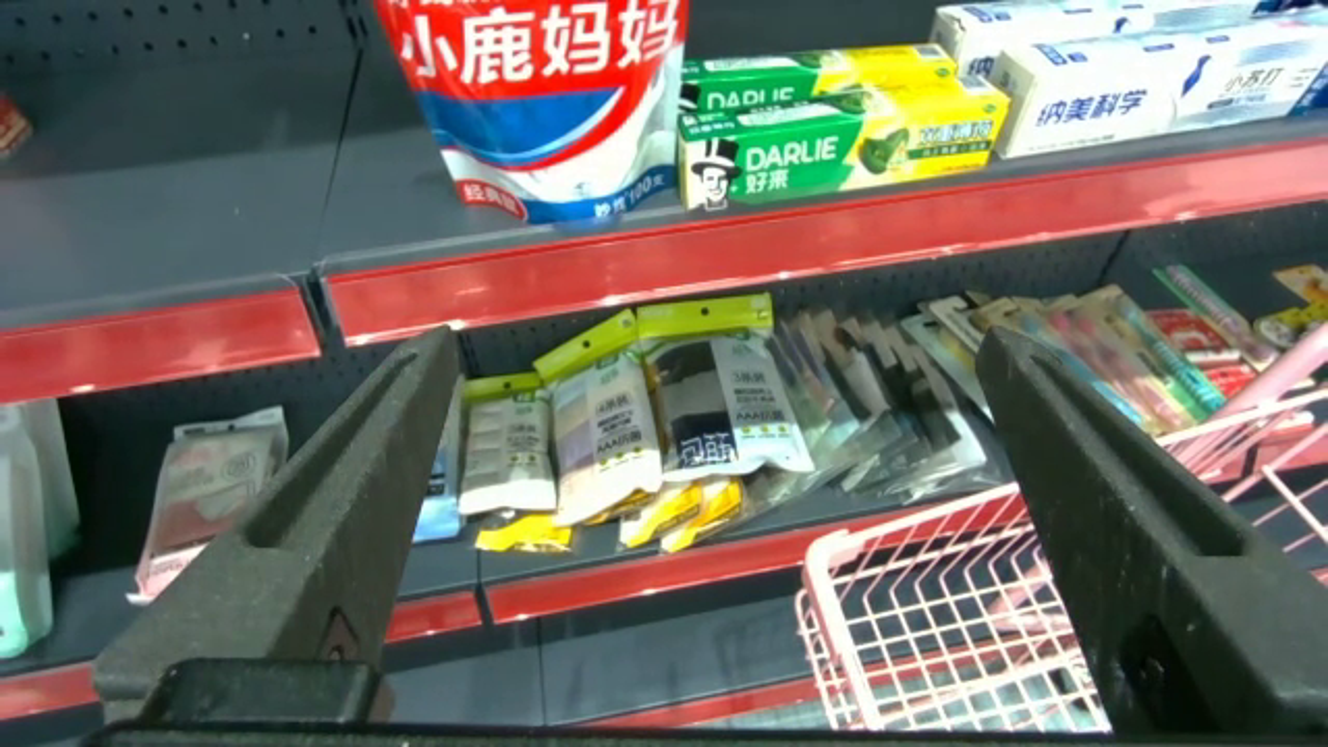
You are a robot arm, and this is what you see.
[request] how wide the white pack at pixel (x=505, y=474) is?
Options: 0.8 in | 3.3 in | 0.4 in | 1.6 in
[reply] 3.3 in
